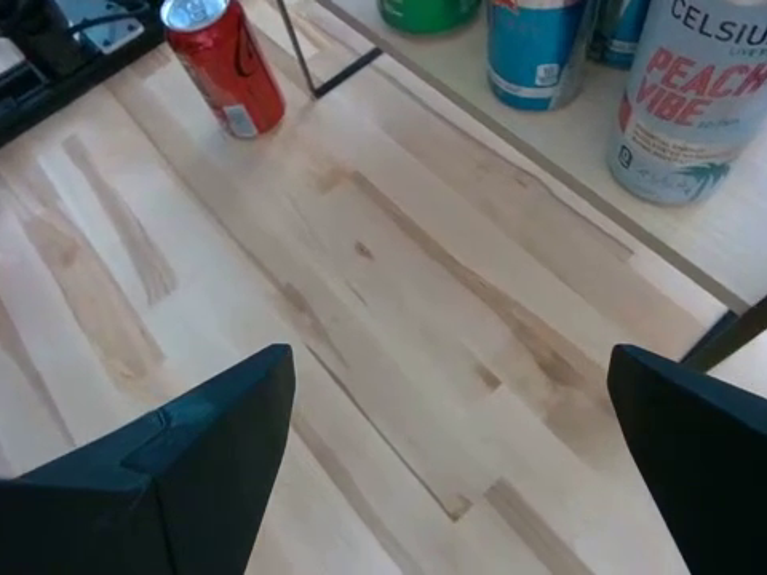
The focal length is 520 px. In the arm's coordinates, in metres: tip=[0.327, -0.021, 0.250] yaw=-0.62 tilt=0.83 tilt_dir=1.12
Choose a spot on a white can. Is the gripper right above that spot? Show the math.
White can: pixel (707, 96)
Spot straight below the gripper: (505, 487)
Gap right in the picture ≈ 0.087 m
Gap up in the picture ≈ 0.111 m
Picture right, in the arm's axes = (cos(yaw), sin(yaw)) = (cos(-0.62), sin(-0.62)) = (0.814, -0.581)
Picture up, in the arm's axes = (-sin(yaw), cos(yaw)) = (0.581, 0.814)
Move = gap right · picture right + gap up · picture up = 0.087 · (0.814, -0.581) + 0.111 · (0.581, 0.814) = (0.135, 0.040) m
Target = tip + move = (0.327, -0.021) + (0.135, 0.040) = (0.462, 0.019) m
Distance to move = √(0.135² + 0.040²) = 0.141 m
Lined up (within 0.02 m)? 0.141 ≥ 0.02, so no
